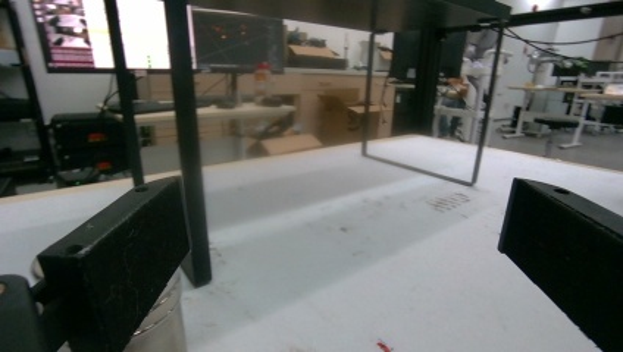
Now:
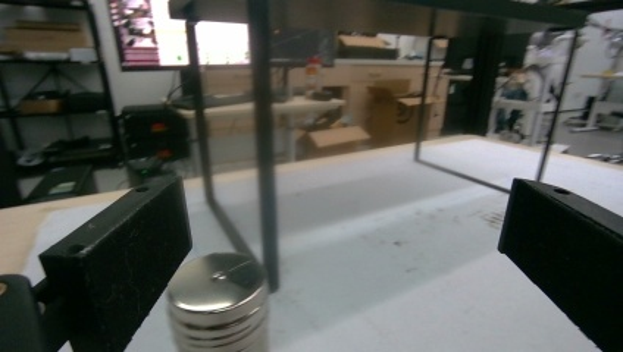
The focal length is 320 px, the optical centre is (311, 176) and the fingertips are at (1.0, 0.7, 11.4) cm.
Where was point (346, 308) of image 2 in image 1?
[287, 295]
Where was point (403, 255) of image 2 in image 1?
[349, 240]
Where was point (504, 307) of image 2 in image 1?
[451, 281]
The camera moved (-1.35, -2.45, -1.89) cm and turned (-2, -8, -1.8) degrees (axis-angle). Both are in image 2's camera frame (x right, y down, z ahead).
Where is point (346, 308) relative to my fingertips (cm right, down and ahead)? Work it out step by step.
Match in image 1: (287, 295)
Lens distortion: small
Corrected for the turn = (287, 295) rotated by (2, 8, 1.8) degrees = (328, 282)
Disparity in y = 282 − 308 = -26 px
Pixels from centre = 282 − 176 = 106 px
Depth = (focal length × move down − pixels from centre × move ahead) ÷ disparity = (320 × (-2.45) − 106 × (-1.89)) ÷ (-26) = (-784 − (-200.34)) ÷ (-26) = -583.66 ÷ (-26) = 22.4 cm
Right of the camera = (x − centre x) × depth ÷ focal length = (346 − 311) × 22.4 ÷ 320 = 2.5 cm
Down from the camera = (y − centre y) × depth ÷ focal length = (308 − 176) × 22.4 ÷ 320 = 9.2 cm
Offset = (right, down, depth) − fingertips = (2.5, 9.2, 22.4) − (1.0, 0.7, 11.4) = (1.5, 8.5, 11.0) cm
Would the fingertips close on that exact spot? no
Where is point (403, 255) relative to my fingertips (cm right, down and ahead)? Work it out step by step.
Match in image 1: (349, 240)
Lens distortion: small
Corrected for the turn = (349, 240) rotated by (2, 8, 1.8) degrees = (393, 232)
Disparity in y = 232 − 255 = -23 px
Pixels from centre = 232 − 176 = 56 px
Depth = (focal length × move down − pixels from centre × move ahead) ÷ disparity = (320 × (-2.45) − 56 × (-1.89)) ÷ (-23) = (-784 − (-105.84)) ÷ (-23) = -678.16 ÷ (-23) = 29.5 cm
Right of the camera = (x − centre x) × depth ÷ focal length = (403 − 311) × 29.5 ÷ 320 = 8.5 cm
Down from the camera = (y − centre y) × depth ÷ focal length = (255 − 176) × 29.5 ÷ 320 = 7.3 cm
Offset = (right, down, depth) − fingertips = (8.5, 7.3, 29.5) − (1.0, 0.7, 11.4) = (7.5, 6.6, 18.1) cm
Would the fingertips close on that exact spot? no
